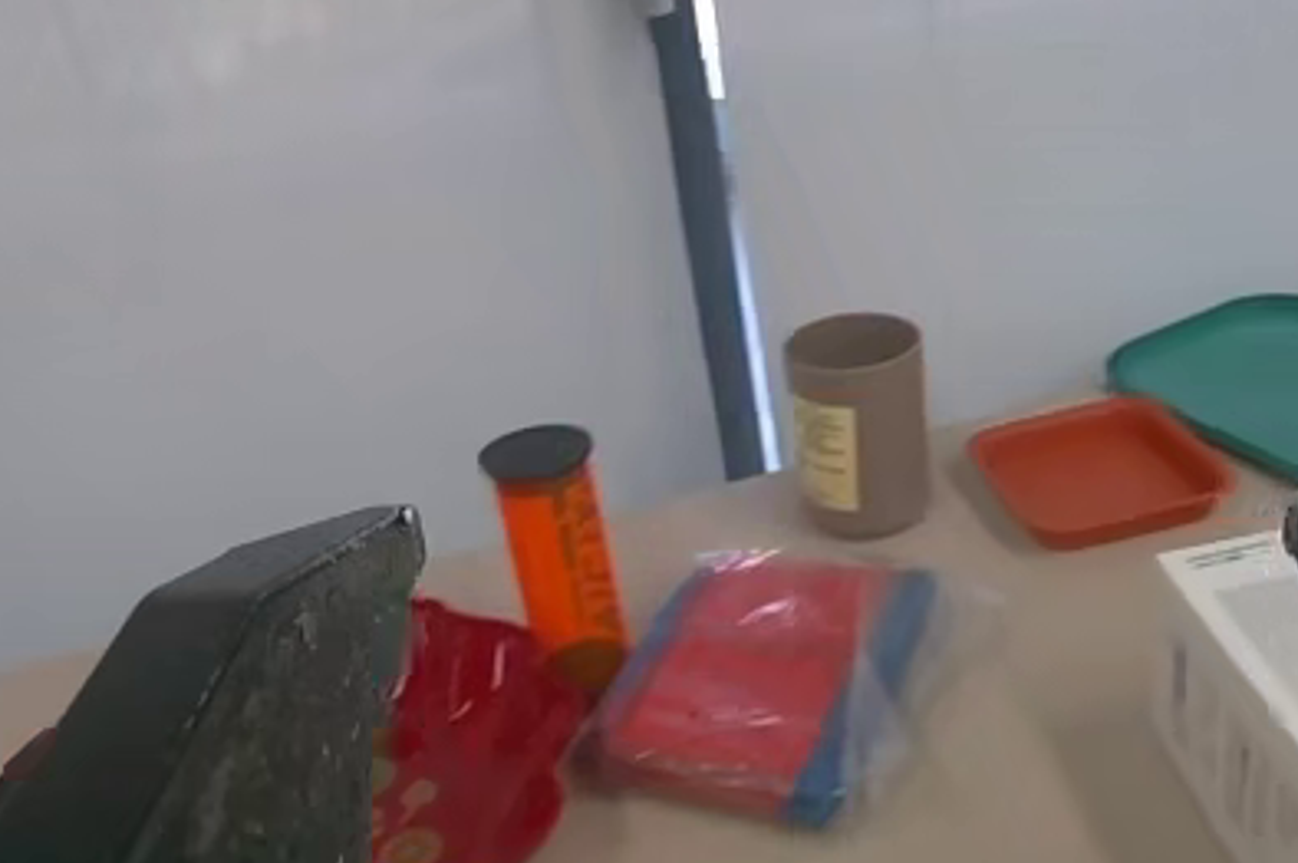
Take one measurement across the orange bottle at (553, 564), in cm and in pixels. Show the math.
Real size ≈ 4.6 cm
Edges: (515, 576), (607, 549)
Size in pixels = √((607 - 515)² + (576 - 549)²) = 96 px
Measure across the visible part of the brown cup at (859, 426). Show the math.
Real size ≈ 7.8 cm
Edges: (793, 431), (928, 421)
Size in pixels = √((928 - 793)² + (431 - 421)²) = 135 px
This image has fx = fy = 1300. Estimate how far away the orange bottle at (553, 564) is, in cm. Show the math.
Depth = focal length · real size / size in pixels = 1300 · 4.6 / 96 = 62.3 cm
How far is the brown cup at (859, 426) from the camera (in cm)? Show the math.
Depth = focal length · real size / size in pixels = 1300 · 7.8 / 135 = 75.1 cm
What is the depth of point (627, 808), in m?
0.569
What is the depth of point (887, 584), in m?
0.678
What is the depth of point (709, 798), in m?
0.567
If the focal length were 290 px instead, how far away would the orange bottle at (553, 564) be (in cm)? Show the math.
Depth = focal length · real size / size in pixels = 290 · 4.6 / 96 = 13.9 cm
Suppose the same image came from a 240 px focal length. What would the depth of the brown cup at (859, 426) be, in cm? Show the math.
Depth = focal length · real size / size in pixels = 240 · 7.8 / 135 = 13.9 cm
